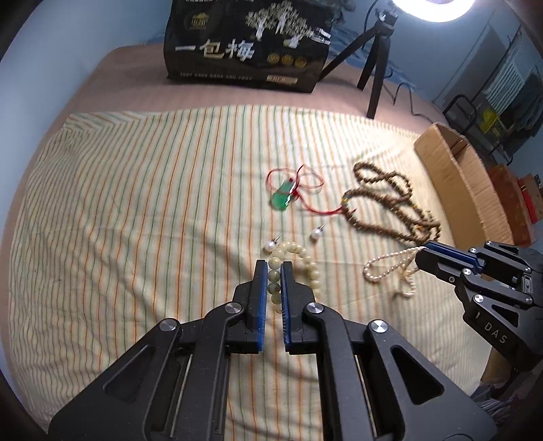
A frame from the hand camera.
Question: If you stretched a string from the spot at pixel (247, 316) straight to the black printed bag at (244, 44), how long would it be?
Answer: roughly 12.1 in

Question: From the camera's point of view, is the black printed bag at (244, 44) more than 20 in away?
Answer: no

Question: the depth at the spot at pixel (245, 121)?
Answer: roughly 8.9 in

